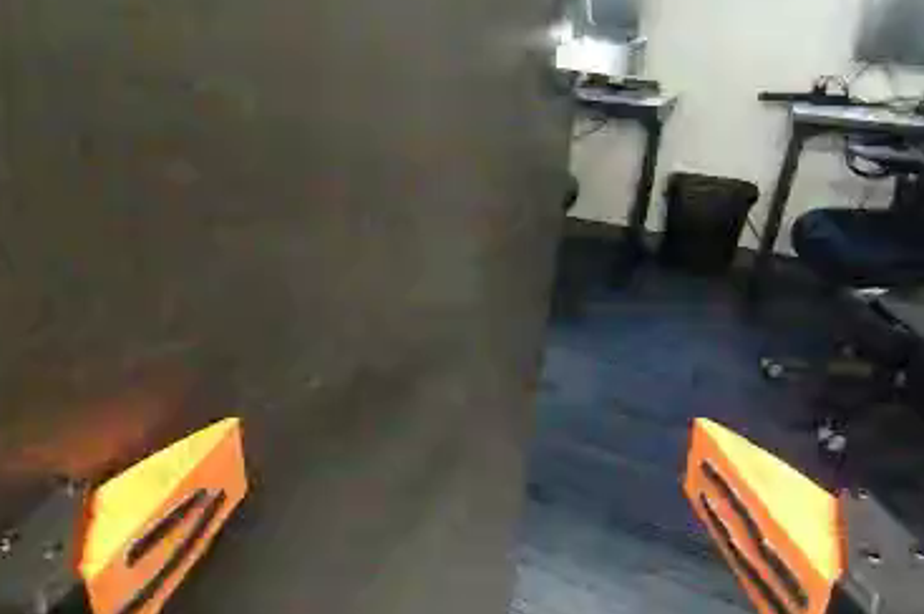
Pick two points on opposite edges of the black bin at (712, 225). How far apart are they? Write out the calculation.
Actual span ≈ 33.4 cm
Edges: (664, 219), (742, 229)
Span in pixels = √((742 - 664)² + (229 - 219)²) = 79 px
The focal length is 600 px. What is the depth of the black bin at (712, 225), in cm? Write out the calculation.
Distance from the camera = focal length × actual span / span in pixels = 600 × 33.4 / 79 = 253.7 cm
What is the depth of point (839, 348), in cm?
212.0
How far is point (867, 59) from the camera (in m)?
2.288
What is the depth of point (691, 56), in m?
2.676
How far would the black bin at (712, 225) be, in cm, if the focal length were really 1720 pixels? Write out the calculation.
Distance from the camera = focal length × actual span / span in pixels = 1720 × 33.4 / 79 = 727.2 cm
